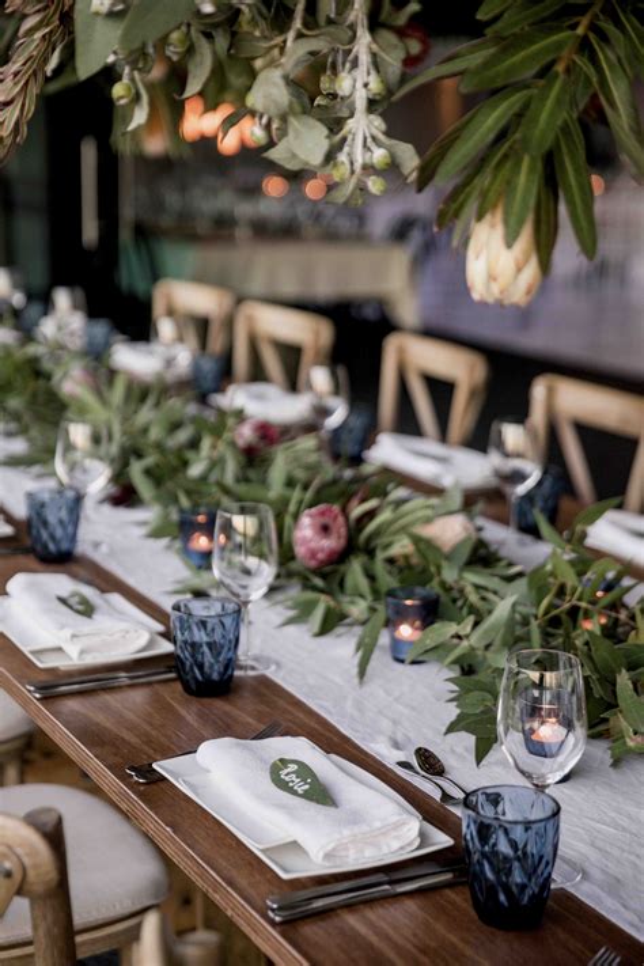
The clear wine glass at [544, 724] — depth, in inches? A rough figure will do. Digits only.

69

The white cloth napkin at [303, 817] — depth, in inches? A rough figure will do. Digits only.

68

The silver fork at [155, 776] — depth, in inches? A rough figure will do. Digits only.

73

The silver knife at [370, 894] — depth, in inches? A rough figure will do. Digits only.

65

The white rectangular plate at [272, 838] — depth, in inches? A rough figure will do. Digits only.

68

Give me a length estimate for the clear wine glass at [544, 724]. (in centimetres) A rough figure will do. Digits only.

19

